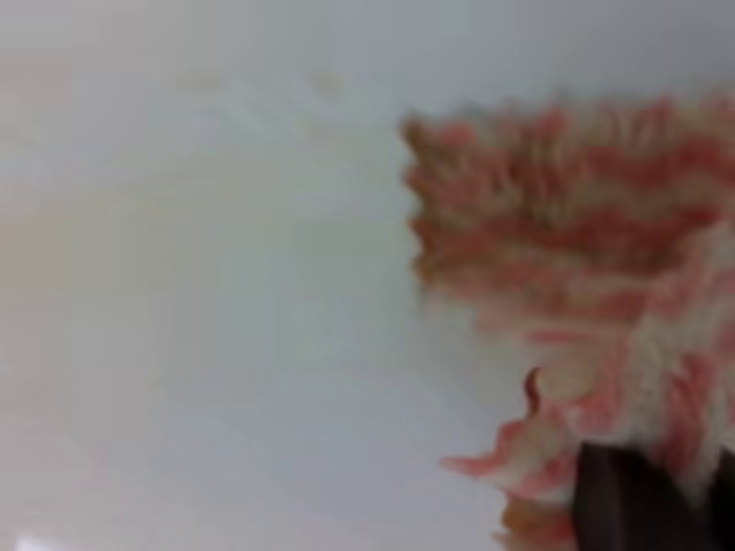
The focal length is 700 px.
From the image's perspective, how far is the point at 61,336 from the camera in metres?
0.245

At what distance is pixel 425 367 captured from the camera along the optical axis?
0.209m

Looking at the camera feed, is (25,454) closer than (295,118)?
No

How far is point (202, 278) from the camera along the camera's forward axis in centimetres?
22.7

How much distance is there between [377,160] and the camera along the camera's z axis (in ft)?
0.669

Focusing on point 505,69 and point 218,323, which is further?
point 218,323

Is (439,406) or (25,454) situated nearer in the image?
(439,406)

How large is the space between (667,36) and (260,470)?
173 millimetres

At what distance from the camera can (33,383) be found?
0.823 ft

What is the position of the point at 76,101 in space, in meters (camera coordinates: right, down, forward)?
(-0.091, -0.064, 0.231)

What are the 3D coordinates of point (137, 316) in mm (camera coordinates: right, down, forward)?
(-73, 7, 236)

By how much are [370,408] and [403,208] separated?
0.210 feet

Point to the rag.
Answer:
(551, 219)

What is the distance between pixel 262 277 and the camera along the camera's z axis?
0.221 m

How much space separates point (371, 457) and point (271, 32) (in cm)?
13.2

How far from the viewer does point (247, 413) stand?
229mm

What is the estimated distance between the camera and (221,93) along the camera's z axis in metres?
0.216

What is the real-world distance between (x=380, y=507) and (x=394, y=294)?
67mm
